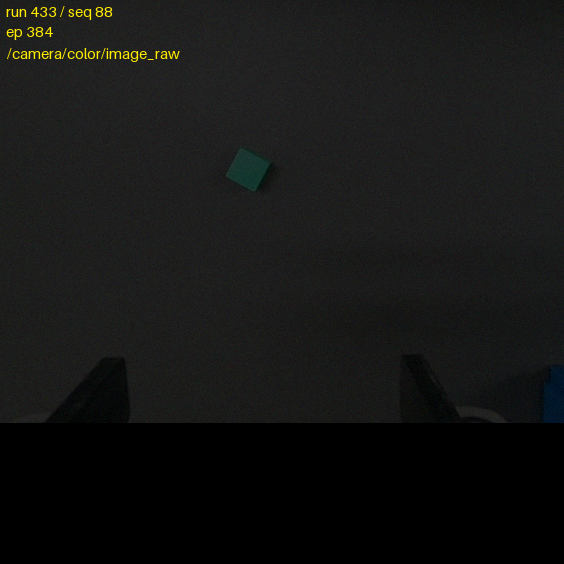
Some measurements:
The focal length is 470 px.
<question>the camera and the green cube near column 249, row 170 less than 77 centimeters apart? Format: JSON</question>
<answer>{"value": true}</answer>
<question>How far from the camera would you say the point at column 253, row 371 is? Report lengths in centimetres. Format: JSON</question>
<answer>{"value_cm": 56.8}</answer>
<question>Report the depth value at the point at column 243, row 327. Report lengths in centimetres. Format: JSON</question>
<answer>{"value_cm": 56.0}</answer>
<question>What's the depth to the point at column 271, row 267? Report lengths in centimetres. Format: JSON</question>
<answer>{"value_cm": 54.8}</answer>
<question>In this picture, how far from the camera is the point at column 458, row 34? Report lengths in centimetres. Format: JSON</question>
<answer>{"value_cm": 49.8}</answer>
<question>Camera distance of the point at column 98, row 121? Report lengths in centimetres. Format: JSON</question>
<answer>{"value_cm": 53.1}</answer>
